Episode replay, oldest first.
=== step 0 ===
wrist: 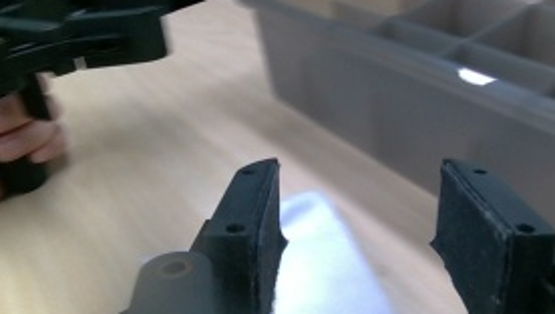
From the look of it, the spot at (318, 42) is 22.8 cm from the camera.
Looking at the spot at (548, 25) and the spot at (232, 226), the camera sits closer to the spot at (232, 226).
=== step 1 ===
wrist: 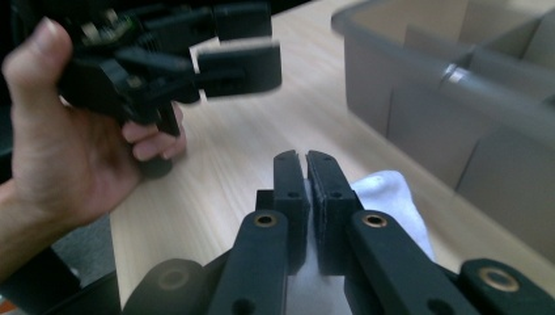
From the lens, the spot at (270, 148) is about 23.1 cm away.
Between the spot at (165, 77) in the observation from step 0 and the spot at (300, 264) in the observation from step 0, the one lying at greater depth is the spot at (165, 77) in the observation from step 0.
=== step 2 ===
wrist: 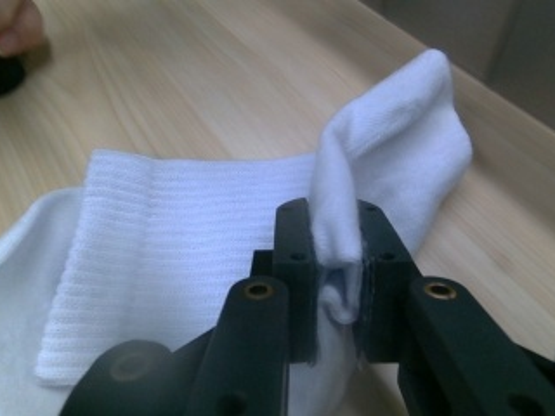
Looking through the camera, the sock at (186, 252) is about 10.4 cm away.
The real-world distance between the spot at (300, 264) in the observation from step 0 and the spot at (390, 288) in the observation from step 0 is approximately 4.2 cm.
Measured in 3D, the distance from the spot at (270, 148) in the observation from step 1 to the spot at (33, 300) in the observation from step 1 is 32.8 cm.
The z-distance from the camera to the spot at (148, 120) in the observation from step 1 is 13.2 cm.
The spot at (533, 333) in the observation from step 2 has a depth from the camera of 9.8 cm.
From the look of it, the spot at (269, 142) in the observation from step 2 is 14.3 cm from the camera.
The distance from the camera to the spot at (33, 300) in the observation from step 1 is 31.8 cm.
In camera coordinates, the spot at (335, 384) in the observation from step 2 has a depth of 8.1 cm.
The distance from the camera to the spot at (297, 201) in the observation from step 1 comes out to 7.5 cm.
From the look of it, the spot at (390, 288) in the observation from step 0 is 18.1 cm from the camera.
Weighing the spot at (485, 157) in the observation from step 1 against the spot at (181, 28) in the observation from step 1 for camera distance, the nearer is the spot at (485, 157) in the observation from step 1.
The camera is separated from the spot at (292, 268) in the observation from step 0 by 19.9 cm.
